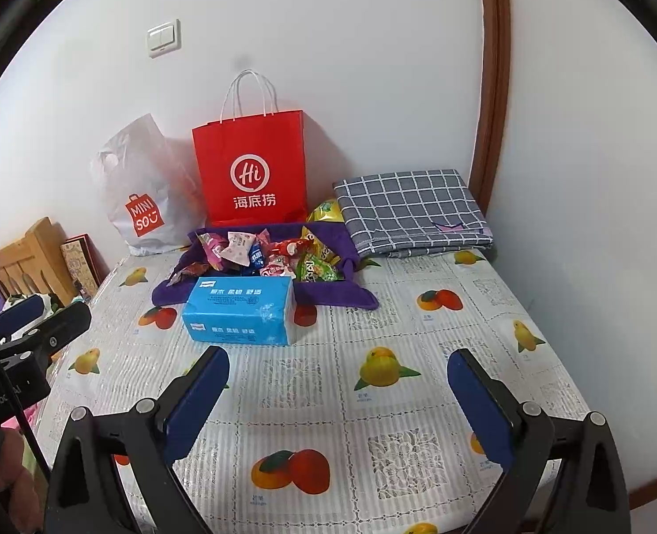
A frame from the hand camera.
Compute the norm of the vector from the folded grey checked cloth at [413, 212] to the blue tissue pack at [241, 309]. around 433 mm
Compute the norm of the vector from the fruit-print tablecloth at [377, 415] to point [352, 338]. around 122 mm
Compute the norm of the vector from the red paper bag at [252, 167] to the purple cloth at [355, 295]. around 331 mm
